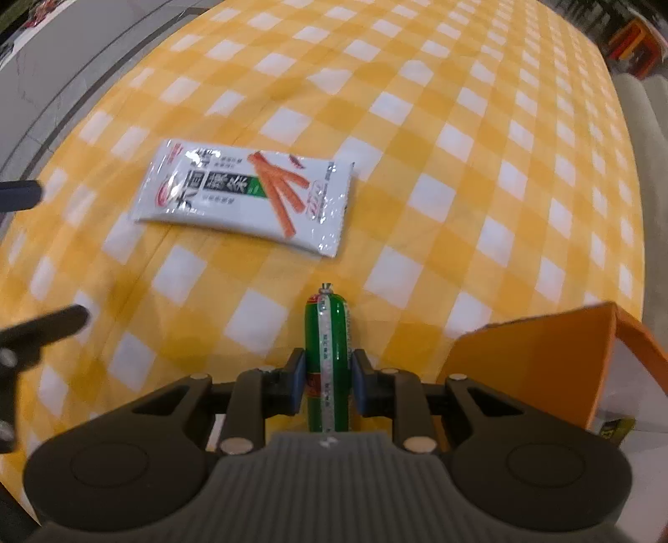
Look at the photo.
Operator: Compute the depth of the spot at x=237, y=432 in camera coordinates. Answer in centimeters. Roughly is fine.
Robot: 6
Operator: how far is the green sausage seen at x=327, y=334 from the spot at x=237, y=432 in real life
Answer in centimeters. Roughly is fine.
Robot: 7
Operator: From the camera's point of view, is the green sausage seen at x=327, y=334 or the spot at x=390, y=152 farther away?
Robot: spot at x=390, y=152
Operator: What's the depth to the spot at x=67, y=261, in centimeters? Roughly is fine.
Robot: 17
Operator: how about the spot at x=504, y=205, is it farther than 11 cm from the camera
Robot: yes
